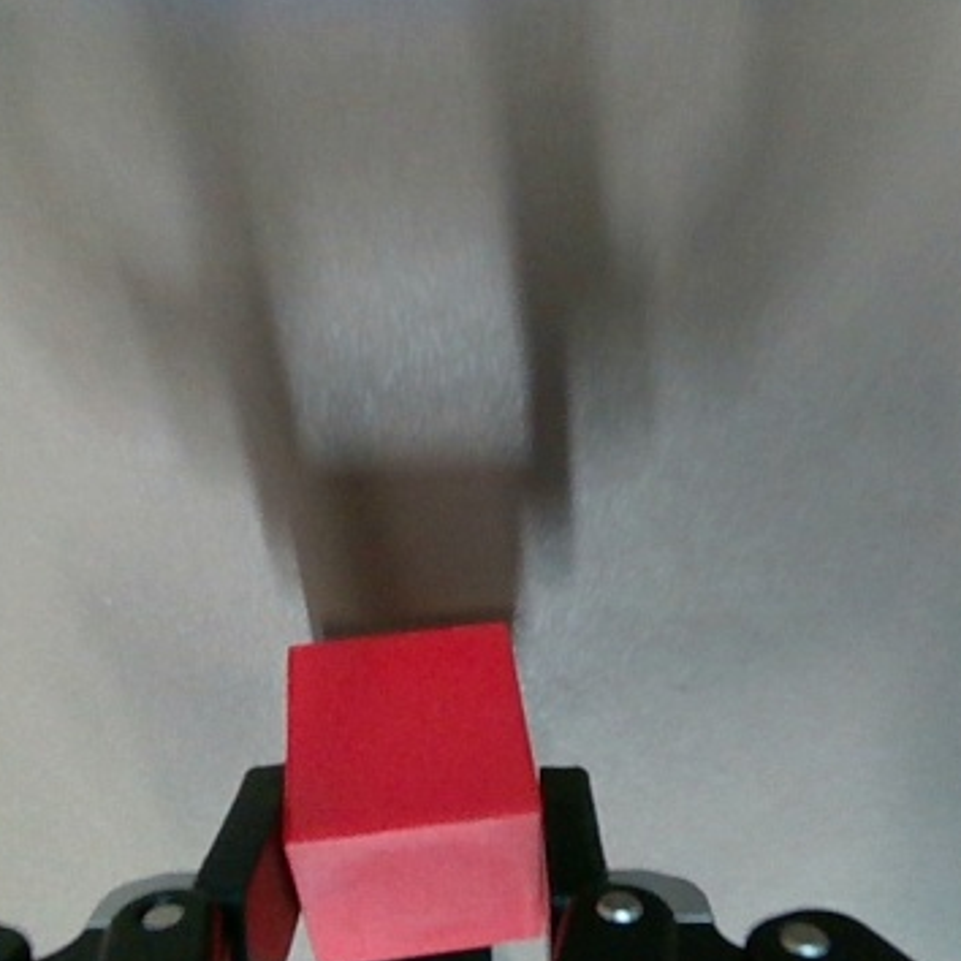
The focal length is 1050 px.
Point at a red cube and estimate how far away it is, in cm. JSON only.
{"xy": [408, 796], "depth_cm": 14.3}
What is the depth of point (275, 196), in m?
0.148
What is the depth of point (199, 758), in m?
0.206
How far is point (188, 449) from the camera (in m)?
0.169
